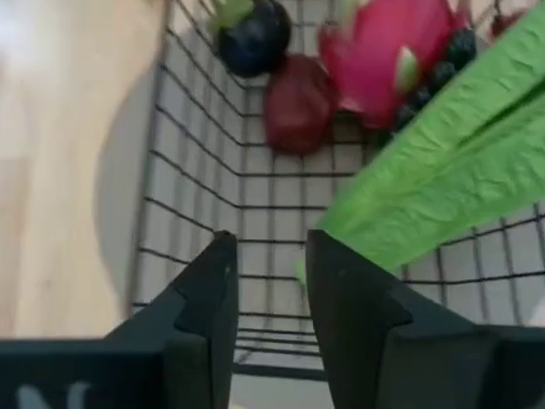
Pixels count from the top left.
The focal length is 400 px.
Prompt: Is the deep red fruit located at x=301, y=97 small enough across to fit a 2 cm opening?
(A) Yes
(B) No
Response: (B)

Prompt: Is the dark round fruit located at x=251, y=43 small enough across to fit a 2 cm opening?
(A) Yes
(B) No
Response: (B)

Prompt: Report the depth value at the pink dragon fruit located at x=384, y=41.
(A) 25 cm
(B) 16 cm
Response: (A)

